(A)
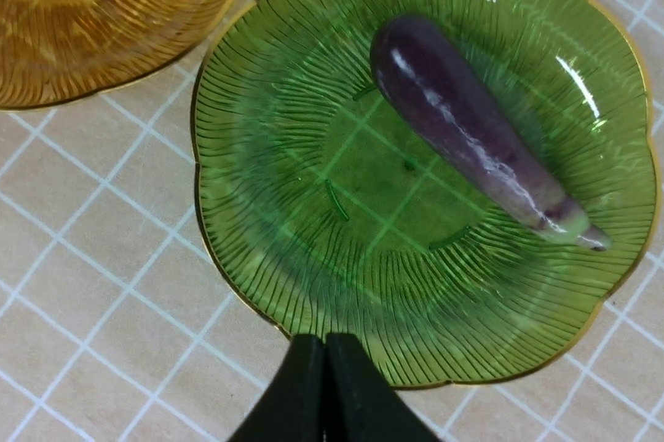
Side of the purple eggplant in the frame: right.
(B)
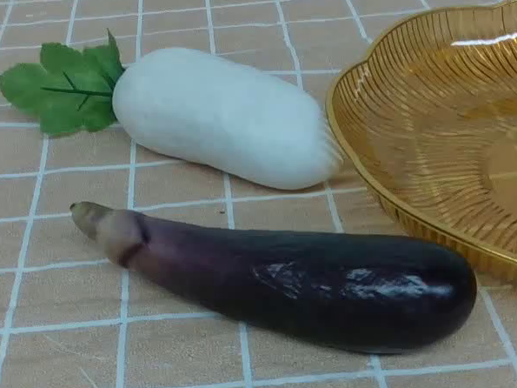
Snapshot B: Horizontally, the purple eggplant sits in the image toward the right.
